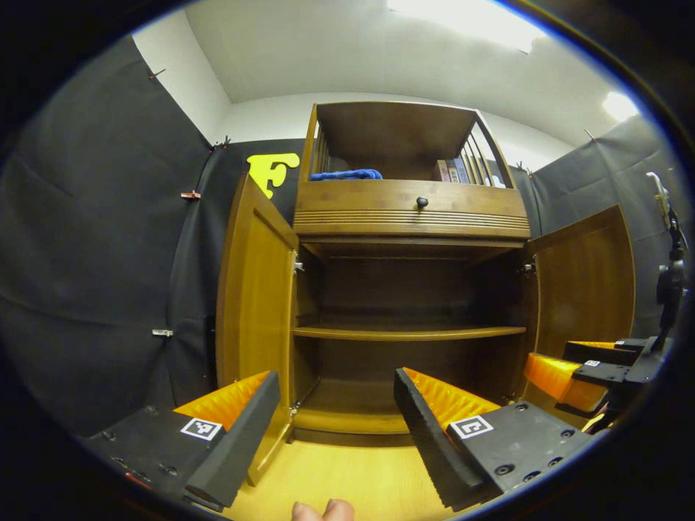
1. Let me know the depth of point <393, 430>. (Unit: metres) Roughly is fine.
Approximately 0.43 metres.
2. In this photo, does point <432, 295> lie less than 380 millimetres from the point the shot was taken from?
no
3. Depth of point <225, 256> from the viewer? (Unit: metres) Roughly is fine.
Somewhere near 0.22 metres.
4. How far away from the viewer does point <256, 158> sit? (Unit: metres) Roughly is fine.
1.08 metres from the camera.
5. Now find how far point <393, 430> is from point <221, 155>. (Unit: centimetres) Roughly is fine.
About 156 centimetres.
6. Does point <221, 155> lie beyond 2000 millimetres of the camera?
no
